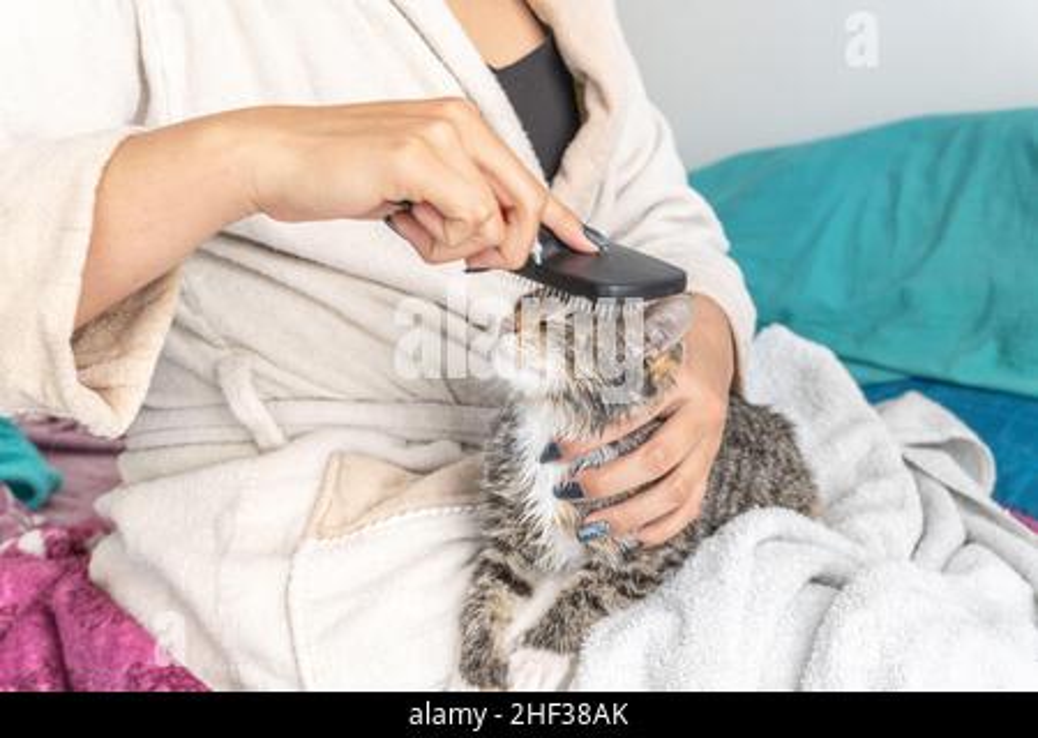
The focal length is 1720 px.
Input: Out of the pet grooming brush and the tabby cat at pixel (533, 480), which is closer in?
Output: pet grooming brush
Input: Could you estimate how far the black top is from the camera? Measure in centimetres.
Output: 121.5
